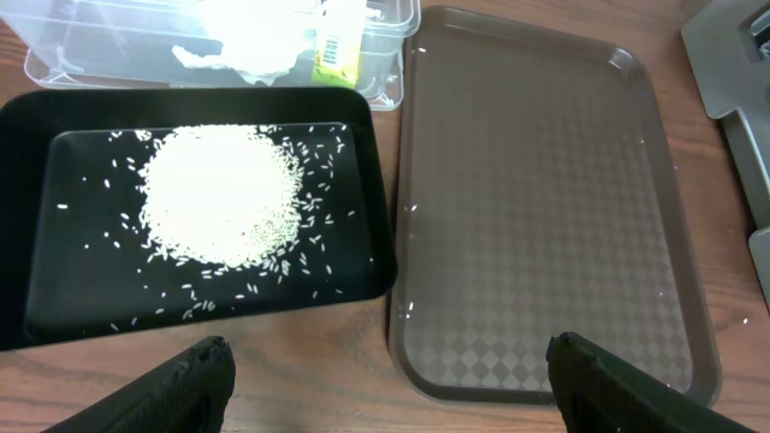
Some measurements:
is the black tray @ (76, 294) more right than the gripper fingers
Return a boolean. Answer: false
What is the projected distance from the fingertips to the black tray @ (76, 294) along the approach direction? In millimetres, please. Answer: 154
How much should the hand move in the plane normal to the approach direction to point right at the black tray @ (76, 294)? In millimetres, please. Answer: 223 to the left and 100 down
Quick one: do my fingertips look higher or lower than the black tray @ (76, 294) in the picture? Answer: lower
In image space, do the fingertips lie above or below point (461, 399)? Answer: above
